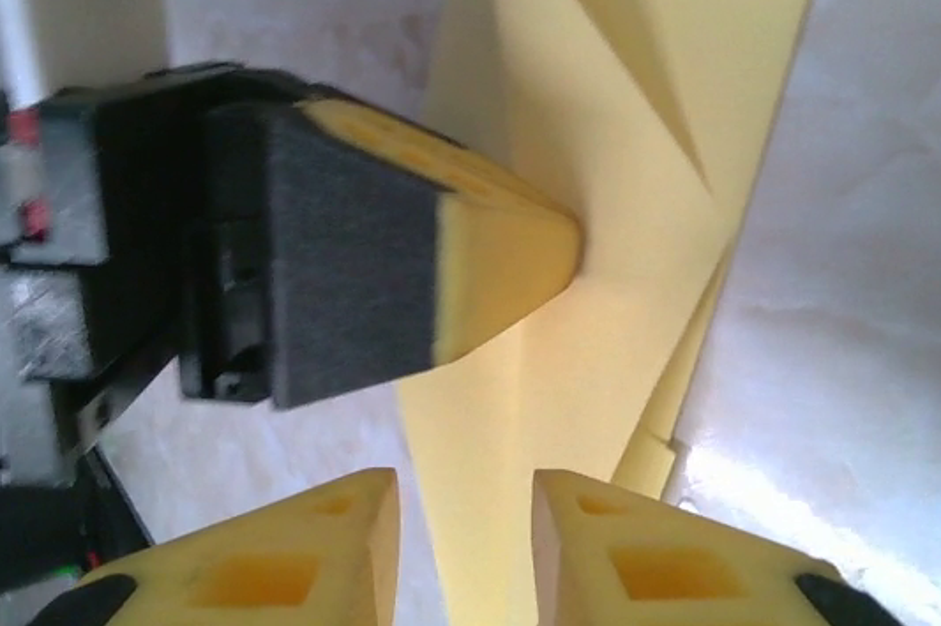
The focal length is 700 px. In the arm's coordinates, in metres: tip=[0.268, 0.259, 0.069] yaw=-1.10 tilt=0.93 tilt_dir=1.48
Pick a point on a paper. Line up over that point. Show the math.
Paper: pixel (613, 57)
Going straight down, the gripper lands at: (703, 419)
Error right in the picture ≈ -0.020 m
Error up in the picture ≈ 0.074 m
Picture right, in the arm's axes = (cos(yaw), sin(yaw)) = (cos(-1.10), sin(-1.10)) = (0.454, -0.891)
Picture up, in the arm's axes = (-sin(yaw), cos(yaw)) = (0.891, 0.454)
Move = error right × picture right + error up × picture up = -0.020 × (0.454, -0.891) + 0.074 × (0.891, 0.454) = (0.057, 0.051) m
Target = tip + move = (0.268, 0.259) + (0.057, 0.051) = (0.325, 0.310) m
Distance to move = √(0.057² + 0.051²) = 0.076 m
Lined up to begin with (within 0.02 m)? 0.076 ≥ 0.02, so no
